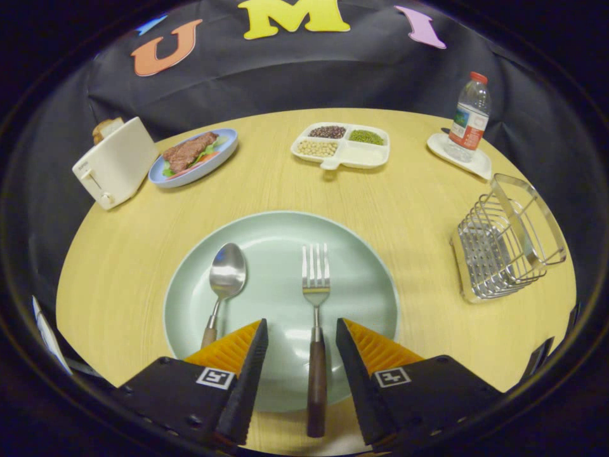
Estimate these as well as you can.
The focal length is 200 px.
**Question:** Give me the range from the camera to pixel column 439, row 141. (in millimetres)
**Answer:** It's 326 millimetres away.

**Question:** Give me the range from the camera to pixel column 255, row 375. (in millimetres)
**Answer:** It's 86 millimetres away.

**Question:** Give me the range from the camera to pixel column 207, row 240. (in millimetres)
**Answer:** It's 186 millimetres away.

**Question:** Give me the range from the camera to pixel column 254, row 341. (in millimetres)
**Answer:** It's 109 millimetres away.

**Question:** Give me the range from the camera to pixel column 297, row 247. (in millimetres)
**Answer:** It's 197 millimetres away.

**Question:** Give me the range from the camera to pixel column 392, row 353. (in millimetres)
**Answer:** It's 84 millimetres away.

